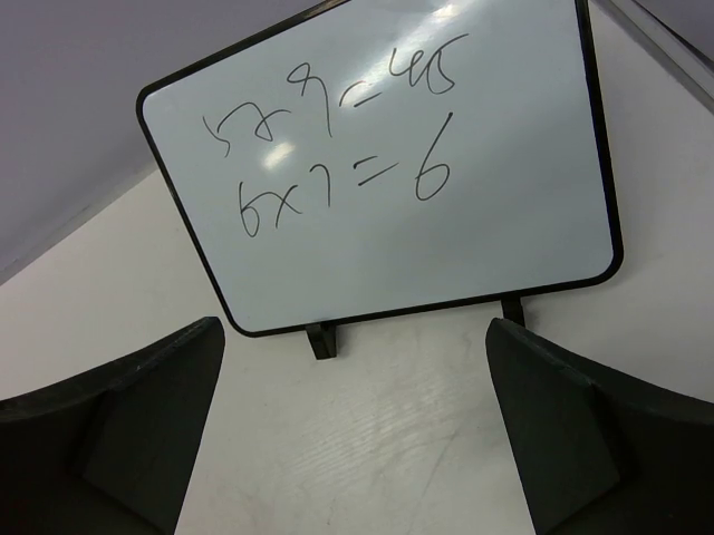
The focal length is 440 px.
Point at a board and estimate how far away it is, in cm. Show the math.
Position in the image: (377, 158)
Endpoints: (170, 187), (603, 121)
Apparent span = √((603 − 170)² + (187 − 121)²) = 438 px
Physical span ≈ 29.5 cm
Depth = focal length × physical span ÷ apparent span = 440 × 29.5 ÷ 438 = 29.6 cm
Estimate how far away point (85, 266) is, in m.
0.505
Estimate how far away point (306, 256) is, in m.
0.322
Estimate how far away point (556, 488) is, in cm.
9.6
